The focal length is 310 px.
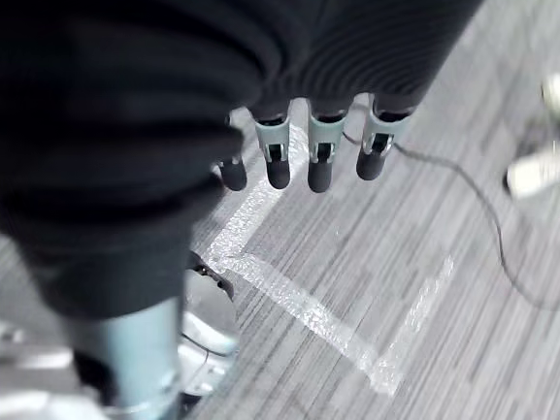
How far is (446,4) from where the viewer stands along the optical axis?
0.231 ft

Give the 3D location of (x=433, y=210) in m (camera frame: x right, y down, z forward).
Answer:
(0.384, 0.002, 0.788)

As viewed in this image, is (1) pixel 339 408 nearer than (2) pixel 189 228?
No

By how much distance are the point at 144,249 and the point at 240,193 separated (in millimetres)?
528

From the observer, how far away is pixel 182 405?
14.91 inches

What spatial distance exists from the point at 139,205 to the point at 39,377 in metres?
0.149

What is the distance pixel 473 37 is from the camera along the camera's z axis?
0.895 m

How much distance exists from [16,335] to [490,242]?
99.4 cm

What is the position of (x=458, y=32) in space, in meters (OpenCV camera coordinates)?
(0.043, -0.043, 0.080)

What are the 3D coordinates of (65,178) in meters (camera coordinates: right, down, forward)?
(-0.043, -0.006, 0.061)

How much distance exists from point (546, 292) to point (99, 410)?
1.172m

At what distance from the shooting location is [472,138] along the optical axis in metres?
0.859

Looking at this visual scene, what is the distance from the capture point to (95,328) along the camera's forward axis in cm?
10.8

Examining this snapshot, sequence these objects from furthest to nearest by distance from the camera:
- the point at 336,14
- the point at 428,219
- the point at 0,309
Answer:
the point at 428,219
the point at 0,309
the point at 336,14

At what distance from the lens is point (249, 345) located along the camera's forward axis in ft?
1.905

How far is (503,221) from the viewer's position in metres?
0.876

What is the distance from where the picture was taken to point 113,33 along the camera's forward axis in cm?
5.0

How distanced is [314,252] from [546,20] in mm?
1095

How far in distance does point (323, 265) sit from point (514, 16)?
0.966m

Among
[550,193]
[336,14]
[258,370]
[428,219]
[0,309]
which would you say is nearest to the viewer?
[336,14]

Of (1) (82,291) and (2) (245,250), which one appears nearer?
(1) (82,291)

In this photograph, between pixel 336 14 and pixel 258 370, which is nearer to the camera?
pixel 336 14

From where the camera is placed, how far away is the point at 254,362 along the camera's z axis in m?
0.580
